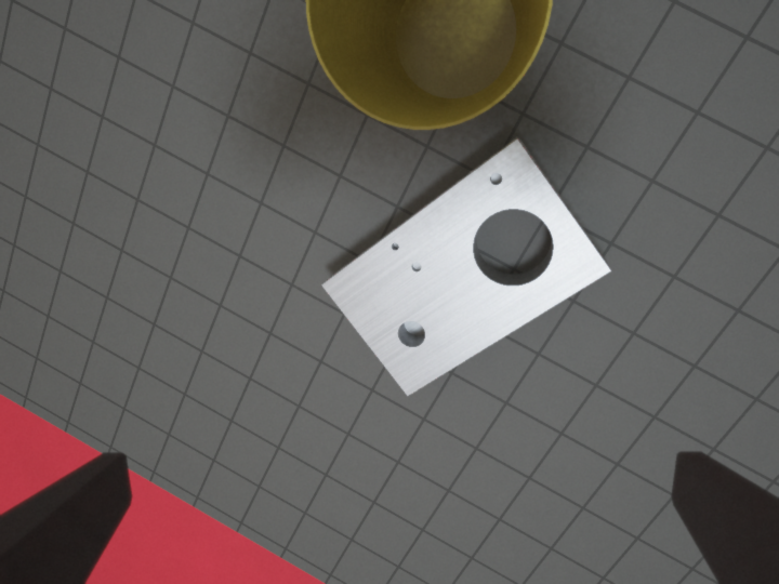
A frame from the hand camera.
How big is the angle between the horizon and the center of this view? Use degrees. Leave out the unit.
69
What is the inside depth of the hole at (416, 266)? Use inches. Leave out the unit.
0.2
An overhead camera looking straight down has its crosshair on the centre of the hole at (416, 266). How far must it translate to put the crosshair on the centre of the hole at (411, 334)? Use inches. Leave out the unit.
1.5
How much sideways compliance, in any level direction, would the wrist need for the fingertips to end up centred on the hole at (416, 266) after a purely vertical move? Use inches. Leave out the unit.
1.2
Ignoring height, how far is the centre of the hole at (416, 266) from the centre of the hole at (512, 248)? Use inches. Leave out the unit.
1.9
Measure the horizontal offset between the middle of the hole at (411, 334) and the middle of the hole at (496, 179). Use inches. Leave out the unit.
3.6
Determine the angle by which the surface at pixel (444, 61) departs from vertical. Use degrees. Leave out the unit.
90
